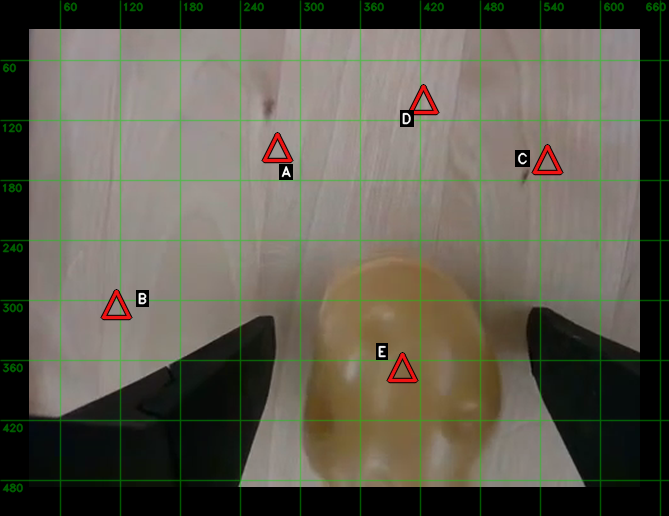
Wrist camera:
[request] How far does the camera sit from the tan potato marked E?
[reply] Around 93 mm
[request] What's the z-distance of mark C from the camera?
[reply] Around 86 mm
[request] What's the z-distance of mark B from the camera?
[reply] Around 109 mm
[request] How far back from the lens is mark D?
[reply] Around 90 mm
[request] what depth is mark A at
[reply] Around 98 mm
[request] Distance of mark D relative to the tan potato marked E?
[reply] Around 60 mm
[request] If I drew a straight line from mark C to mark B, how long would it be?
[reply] Around 110 mm
